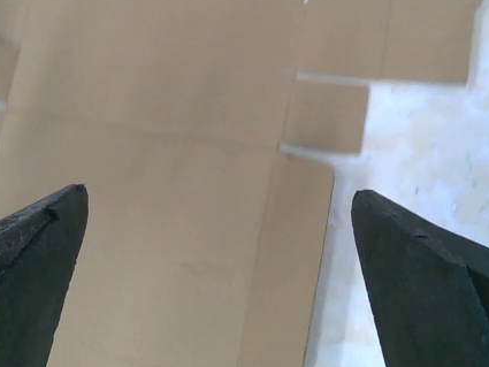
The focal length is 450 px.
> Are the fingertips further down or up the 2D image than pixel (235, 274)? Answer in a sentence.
The fingertips are further up in the 2D image.
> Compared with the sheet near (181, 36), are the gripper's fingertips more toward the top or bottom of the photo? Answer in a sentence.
The gripper's fingertips are closer to the bottom edge than the sheet near (181, 36).
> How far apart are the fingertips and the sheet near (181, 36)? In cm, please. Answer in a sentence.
From the end effector fingertips to the sheet near (181, 36) it is 26.4 centimeters.
